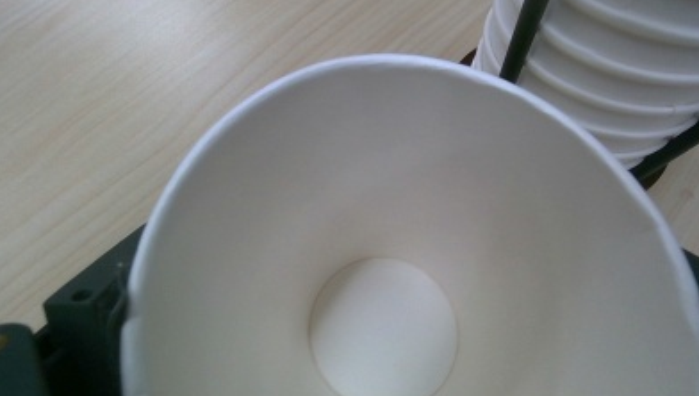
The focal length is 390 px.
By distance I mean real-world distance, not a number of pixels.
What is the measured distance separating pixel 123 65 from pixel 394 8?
0.536 feet

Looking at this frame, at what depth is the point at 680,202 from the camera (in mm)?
183

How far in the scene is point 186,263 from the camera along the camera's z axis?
0.228ft

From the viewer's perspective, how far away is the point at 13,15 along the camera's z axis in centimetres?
23.6

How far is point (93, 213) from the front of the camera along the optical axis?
0.596ft

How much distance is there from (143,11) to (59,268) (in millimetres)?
162

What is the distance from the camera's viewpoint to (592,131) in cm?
13.5

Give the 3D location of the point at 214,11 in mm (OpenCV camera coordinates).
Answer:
(-83, -115, 236)

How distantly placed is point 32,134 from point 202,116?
0.293 feet

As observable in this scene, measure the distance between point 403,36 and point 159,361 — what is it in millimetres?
214

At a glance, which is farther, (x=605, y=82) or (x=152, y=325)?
(x=605, y=82)

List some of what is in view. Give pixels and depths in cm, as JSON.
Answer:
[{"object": "cup", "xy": [411, 272], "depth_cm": 13.2}]

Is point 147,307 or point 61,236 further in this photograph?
point 61,236

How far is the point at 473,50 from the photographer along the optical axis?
0.217 meters

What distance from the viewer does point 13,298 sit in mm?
165

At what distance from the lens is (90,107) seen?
207mm

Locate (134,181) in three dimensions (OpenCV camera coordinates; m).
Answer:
(-0.106, -0.008, 0.189)

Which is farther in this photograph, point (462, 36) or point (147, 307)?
point (462, 36)
